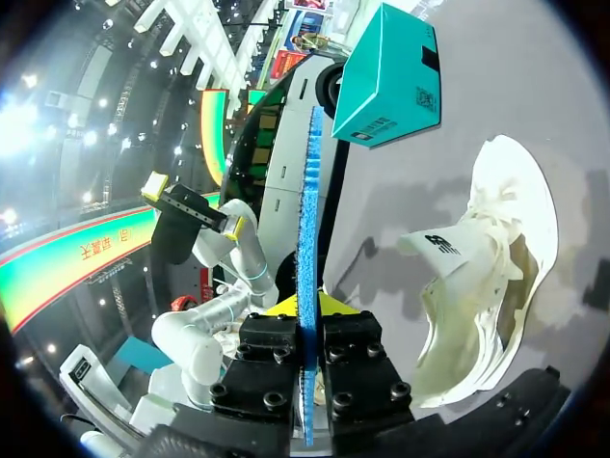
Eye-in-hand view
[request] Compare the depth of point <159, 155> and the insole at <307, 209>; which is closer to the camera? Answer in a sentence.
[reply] The nearer one is the insole at <307, 209>.
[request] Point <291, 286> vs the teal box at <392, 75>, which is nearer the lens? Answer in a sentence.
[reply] The closer one is the teal box at <392, 75>.
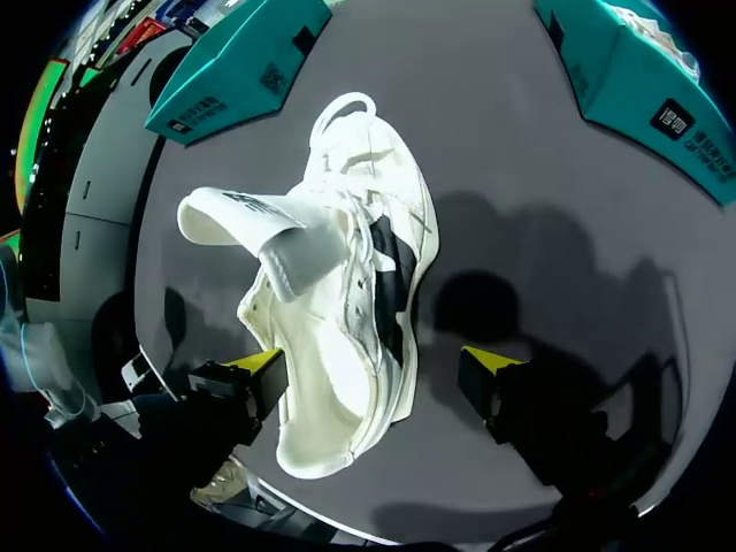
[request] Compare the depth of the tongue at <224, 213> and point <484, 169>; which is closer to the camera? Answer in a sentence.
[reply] The nearer one is the tongue at <224, 213>.
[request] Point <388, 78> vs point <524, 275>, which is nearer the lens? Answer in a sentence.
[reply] The closer one is point <524, 275>.
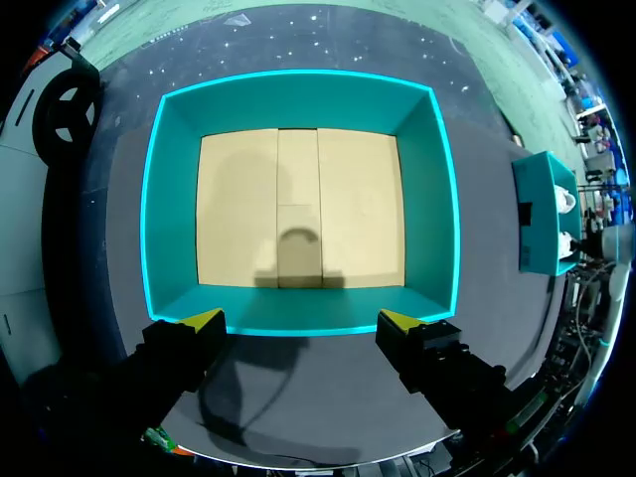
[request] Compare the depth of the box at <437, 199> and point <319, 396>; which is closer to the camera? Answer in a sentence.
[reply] The nearer one is the box at <437, 199>.
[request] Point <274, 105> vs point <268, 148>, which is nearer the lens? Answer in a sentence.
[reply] The closer one is point <274, 105>.
